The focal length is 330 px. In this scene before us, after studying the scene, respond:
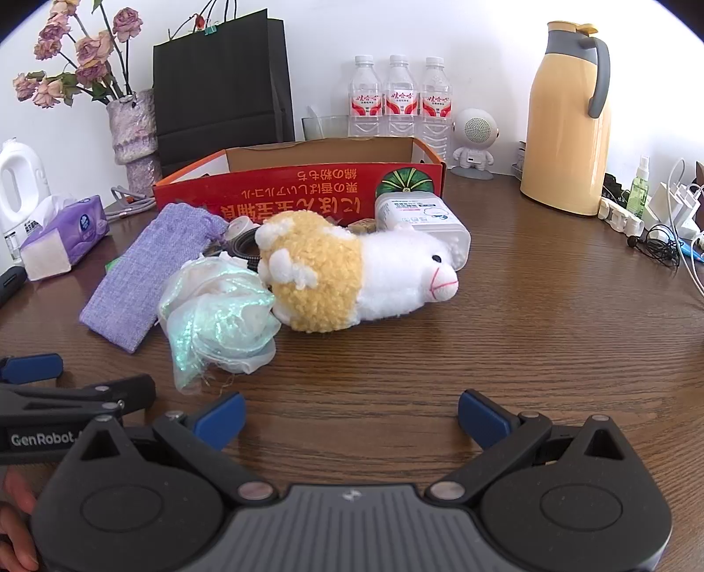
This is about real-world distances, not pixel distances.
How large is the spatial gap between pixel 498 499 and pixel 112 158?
37.71 inches

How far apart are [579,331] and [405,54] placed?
570mm

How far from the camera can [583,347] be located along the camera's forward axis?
0.606ft

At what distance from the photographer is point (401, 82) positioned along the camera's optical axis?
46.6 centimetres

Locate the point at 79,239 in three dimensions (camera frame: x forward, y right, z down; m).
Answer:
(0.331, -0.387, -0.109)

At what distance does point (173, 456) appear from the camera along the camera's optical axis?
0.070m

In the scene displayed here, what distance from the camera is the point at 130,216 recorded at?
0.476 m

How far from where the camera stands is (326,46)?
46.2 centimetres

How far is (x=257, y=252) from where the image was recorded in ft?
1.003

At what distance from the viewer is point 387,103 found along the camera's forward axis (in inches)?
19.20

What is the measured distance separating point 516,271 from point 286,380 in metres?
0.214

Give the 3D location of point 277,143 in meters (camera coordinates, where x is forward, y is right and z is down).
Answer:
(0.492, -0.129, -0.296)

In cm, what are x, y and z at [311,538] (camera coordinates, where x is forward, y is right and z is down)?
(4.3, -0.7, 3.6)

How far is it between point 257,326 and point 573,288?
0.840 ft

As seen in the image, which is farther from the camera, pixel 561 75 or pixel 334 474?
pixel 561 75

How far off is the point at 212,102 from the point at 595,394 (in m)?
0.649

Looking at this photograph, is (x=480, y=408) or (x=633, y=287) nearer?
(x=480, y=408)

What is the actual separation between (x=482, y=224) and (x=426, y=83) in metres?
0.329

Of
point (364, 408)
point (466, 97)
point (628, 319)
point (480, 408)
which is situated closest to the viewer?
point (480, 408)

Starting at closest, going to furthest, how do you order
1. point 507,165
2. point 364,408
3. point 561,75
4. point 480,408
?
point 480,408 < point 364,408 < point 561,75 < point 507,165

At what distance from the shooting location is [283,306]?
18.0cm

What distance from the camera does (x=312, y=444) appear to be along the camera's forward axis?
0.476ft

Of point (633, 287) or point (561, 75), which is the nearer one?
point (633, 287)
